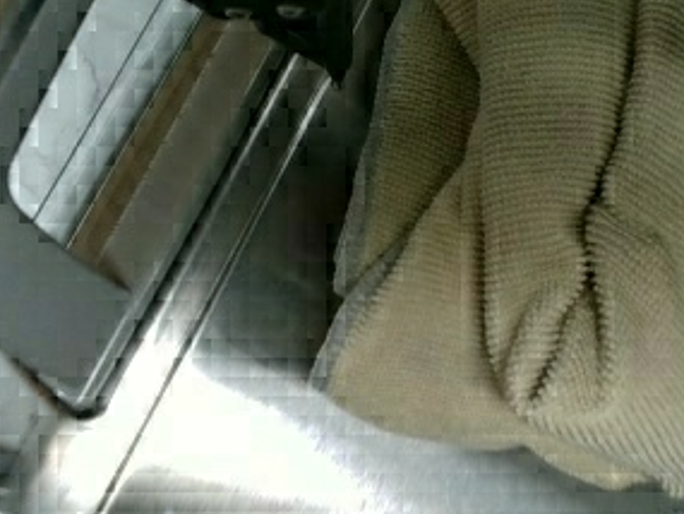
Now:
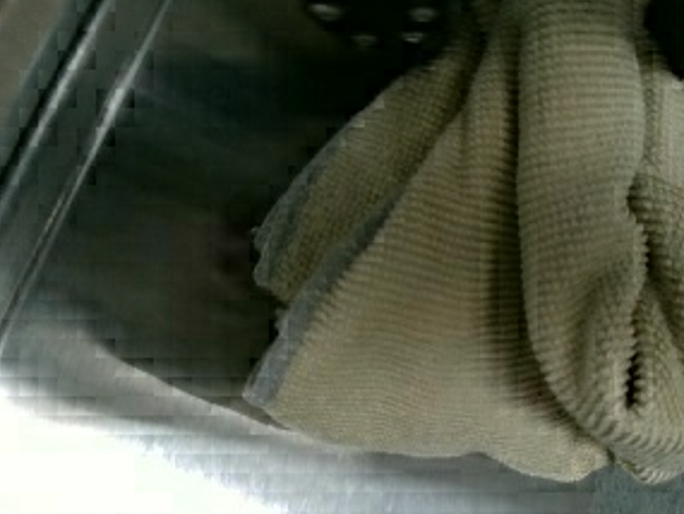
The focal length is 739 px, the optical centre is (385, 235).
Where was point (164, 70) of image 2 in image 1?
[319, 149]
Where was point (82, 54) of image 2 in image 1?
[259, 135]
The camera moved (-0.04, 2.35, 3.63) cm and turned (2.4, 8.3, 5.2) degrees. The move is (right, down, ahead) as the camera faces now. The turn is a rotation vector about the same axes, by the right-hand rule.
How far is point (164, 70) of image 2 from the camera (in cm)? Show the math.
Same point in image 1: (319, 149)
Lens distortion: small
Without the rotation = (319, 149) rotated by (-2.4, -8.3, -5.2) degrees = (203, 190)
Disparity in y = 190 - 70 = 120 px
Pixels from centre = 190 - 235 = -45 px
Depth = (focal length * move down - pixels from centre * move ahead) / disparity = (739 * 2.35 - (-45) * 3.63) / 120 = (1736.65 - (-163.35)) / 120 = 1900 / 120 = 15.8 cm
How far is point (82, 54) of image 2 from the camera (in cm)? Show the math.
Same point in image 1: (259, 135)
Lens distortion: small
Without the rotation = (259, 135) rotated by (-2.4, -8.3, -5.2) degrees = (139, 180)
Disparity in y = 180 - 54 = 126 px
Pixels from centre = 180 - 235 = -55 px
Depth = (focal length * move down - pixels from centre * move ahead) / disparity = (739 * 2.35 - (-55) * 3.63) / 126 = (1736.65 - (-199.65)) / 126 = 1936.3 / 126 = 15.4 cm
